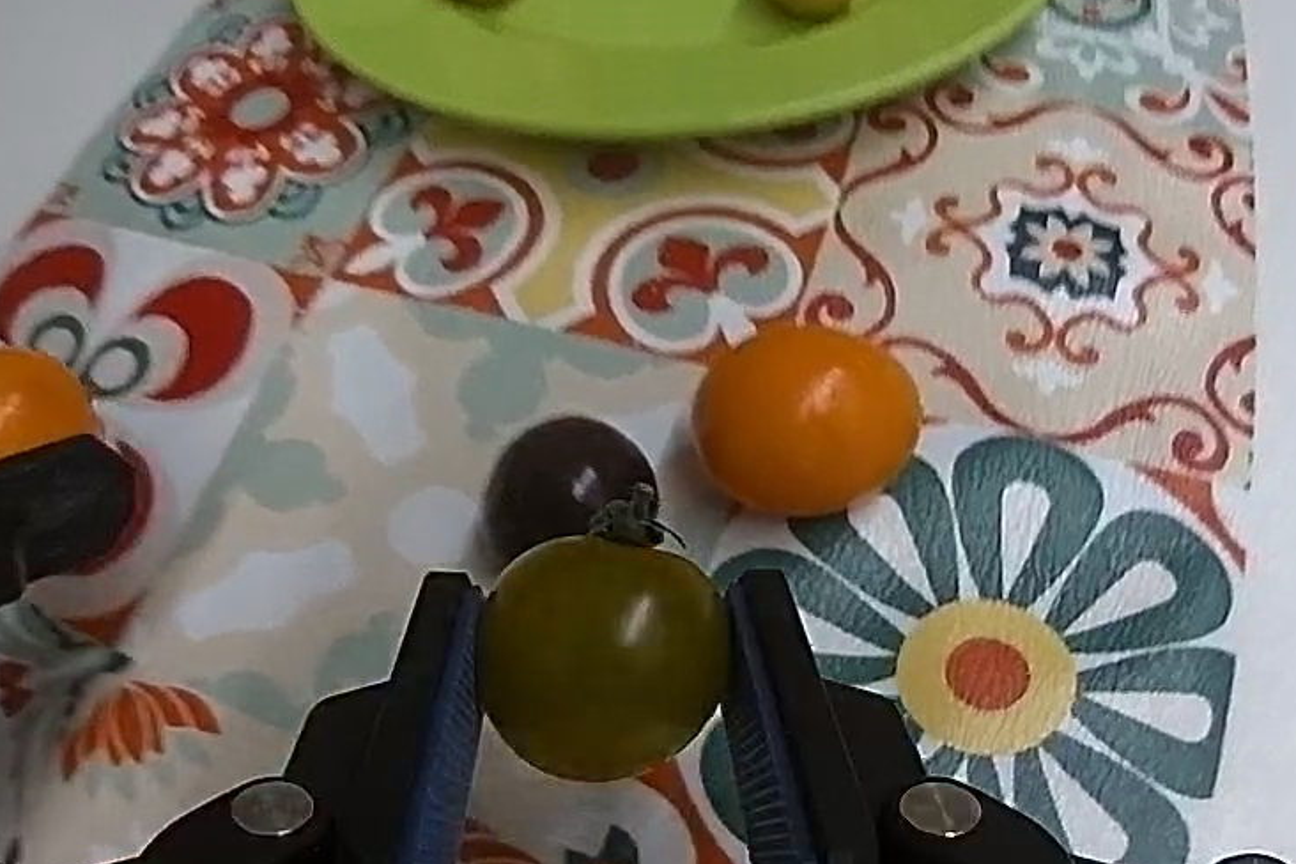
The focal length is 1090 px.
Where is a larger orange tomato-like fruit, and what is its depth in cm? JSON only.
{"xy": [808, 418], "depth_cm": 16.7}
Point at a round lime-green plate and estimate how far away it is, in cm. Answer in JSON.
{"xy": [640, 34], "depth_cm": 25.7}
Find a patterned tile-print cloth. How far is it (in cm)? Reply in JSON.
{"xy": [316, 298], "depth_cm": 22.8}
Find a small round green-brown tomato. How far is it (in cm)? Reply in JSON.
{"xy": [601, 641], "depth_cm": 10.6}
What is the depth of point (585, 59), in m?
0.246
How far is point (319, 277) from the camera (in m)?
0.232
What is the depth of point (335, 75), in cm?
27.5
